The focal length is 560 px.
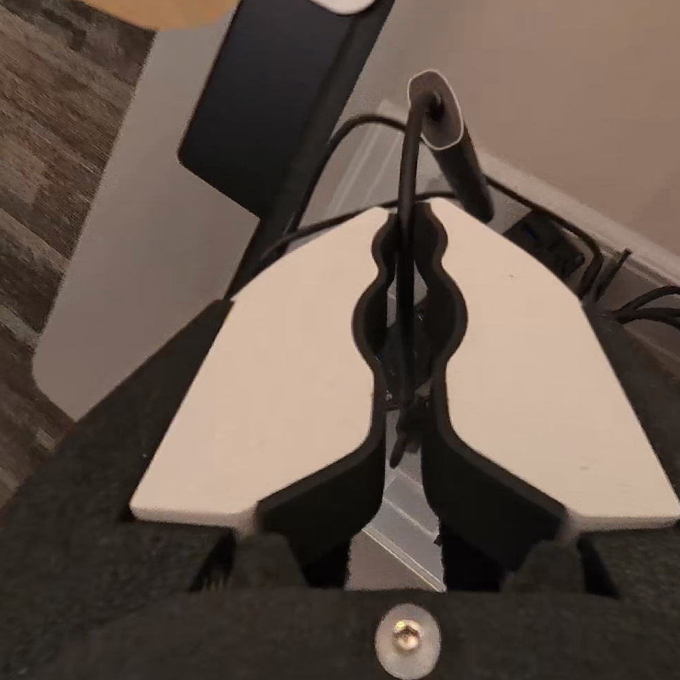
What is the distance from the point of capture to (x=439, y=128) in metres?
0.167

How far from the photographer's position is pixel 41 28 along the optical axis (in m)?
1.467

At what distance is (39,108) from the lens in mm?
1534

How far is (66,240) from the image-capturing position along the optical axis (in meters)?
1.597

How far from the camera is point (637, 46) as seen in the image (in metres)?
0.290

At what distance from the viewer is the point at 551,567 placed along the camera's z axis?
0.060 m
